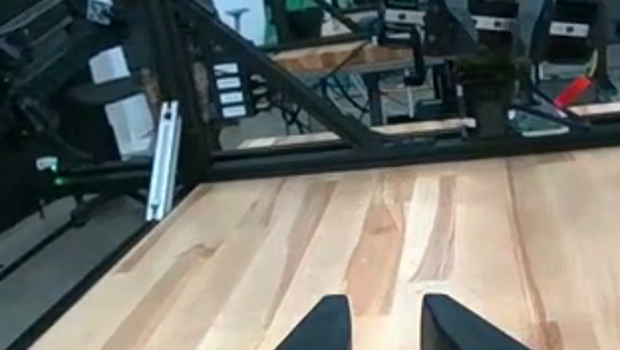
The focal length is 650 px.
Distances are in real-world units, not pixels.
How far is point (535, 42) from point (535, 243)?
165 millimetres

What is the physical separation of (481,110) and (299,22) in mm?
1399

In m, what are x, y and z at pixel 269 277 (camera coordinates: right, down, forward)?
(-0.034, 0.087, 0.541)

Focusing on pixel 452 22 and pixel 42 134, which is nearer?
pixel 452 22

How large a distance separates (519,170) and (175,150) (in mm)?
401

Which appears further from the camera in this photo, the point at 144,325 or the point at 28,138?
the point at 28,138

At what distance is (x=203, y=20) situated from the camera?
76.2 cm

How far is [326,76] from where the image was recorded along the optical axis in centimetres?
184.7

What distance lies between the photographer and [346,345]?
84 mm

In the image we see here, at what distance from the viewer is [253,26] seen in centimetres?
206.6

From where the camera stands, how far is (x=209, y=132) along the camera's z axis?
835 millimetres

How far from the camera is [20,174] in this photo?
35.75 inches

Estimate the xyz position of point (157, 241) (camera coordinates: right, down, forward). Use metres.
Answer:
(-0.155, 0.069, 0.667)

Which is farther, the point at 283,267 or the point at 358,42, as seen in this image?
the point at 358,42

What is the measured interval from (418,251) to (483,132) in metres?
0.256

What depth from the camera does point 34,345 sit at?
0.499 metres

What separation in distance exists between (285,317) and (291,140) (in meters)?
0.487

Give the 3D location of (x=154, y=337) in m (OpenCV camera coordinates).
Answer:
(-0.116, 0.121, 0.478)

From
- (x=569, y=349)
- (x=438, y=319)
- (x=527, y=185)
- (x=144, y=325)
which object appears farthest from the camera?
(x=527, y=185)

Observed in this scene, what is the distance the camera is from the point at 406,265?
523 millimetres

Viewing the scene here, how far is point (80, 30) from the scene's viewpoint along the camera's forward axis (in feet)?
3.081

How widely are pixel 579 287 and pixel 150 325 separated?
12.58 inches

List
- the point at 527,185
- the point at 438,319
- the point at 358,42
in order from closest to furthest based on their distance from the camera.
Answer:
the point at 438,319 < the point at 527,185 < the point at 358,42
